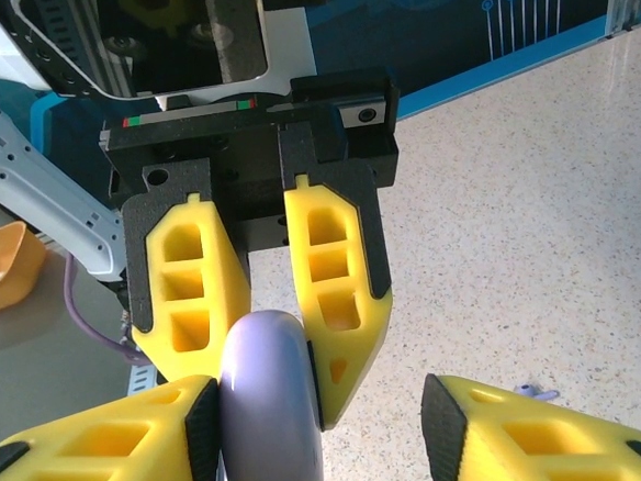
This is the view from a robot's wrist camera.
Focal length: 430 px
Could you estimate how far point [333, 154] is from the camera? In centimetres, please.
12.2 centimetres or so.
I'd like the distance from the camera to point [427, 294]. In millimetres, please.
496 millimetres from the camera.
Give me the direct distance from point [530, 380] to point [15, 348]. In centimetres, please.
I'd say 75.6 centimetres.
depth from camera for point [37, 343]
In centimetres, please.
The depth is 68.2 centimetres.
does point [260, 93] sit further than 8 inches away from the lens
No
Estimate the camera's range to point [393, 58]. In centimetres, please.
Somewhere near 70.9 centimetres.
